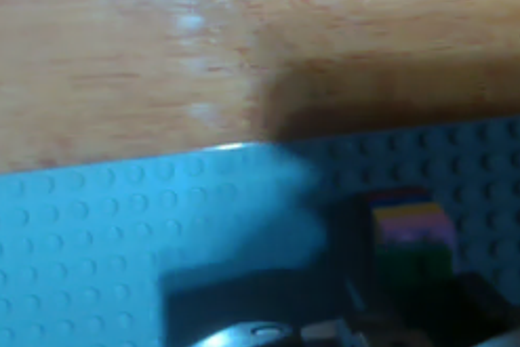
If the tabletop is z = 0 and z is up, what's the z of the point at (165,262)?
0.0 cm
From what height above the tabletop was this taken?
25.2 cm
